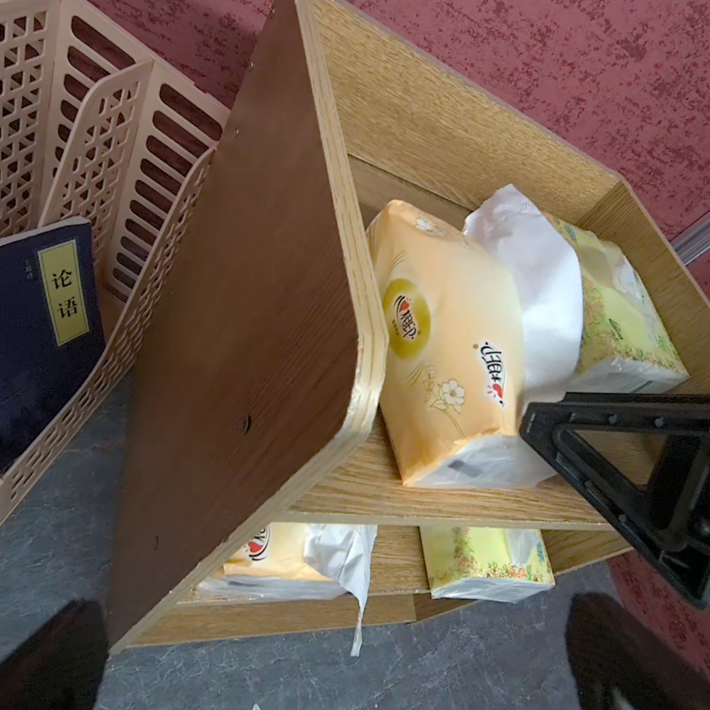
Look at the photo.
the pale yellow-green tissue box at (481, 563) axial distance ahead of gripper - 18.3 cm
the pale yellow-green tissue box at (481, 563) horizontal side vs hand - right
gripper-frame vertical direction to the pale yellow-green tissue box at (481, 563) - down
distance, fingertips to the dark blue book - 38.2 cm
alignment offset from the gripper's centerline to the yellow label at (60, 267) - left 22.4 cm and down 3.9 cm
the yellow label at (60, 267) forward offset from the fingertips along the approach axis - 31.6 cm
